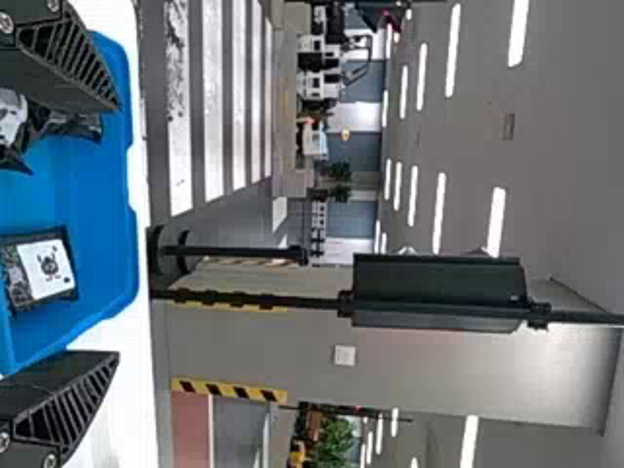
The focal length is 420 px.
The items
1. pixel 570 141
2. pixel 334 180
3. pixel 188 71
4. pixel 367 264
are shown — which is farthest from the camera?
pixel 334 180

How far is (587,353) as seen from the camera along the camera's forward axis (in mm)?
2577

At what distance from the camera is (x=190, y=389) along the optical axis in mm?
2788

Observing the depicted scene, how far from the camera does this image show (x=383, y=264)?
1885mm

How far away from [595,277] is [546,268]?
0.611 metres

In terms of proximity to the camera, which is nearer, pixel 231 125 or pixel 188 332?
pixel 188 332

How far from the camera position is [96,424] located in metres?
0.586

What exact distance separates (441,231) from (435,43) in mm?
3592

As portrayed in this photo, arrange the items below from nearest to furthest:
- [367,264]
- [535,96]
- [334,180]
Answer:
[367,264]
[535,96]
[334,180]

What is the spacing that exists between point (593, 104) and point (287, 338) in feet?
8.308

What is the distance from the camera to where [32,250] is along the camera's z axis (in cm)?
39.8

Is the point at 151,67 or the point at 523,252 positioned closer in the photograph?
the point at 151,67

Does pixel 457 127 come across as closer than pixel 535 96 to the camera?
No

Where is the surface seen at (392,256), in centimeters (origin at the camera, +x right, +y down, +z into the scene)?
(35.1, 10.0, 191.2)

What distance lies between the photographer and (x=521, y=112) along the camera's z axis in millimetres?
4042

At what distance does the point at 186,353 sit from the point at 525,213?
3.074m

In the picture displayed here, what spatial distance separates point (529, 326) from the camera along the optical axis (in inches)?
70.55

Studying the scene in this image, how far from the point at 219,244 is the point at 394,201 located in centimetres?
784.7

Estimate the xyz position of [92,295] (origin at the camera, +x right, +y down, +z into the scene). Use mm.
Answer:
(-270, 76, 496)

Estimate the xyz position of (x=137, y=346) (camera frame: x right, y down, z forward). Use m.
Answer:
(-0.305, 0.196, 0.709)

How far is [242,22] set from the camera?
440.0 cm

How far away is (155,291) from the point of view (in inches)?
73.25

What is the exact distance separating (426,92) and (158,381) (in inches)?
291.65
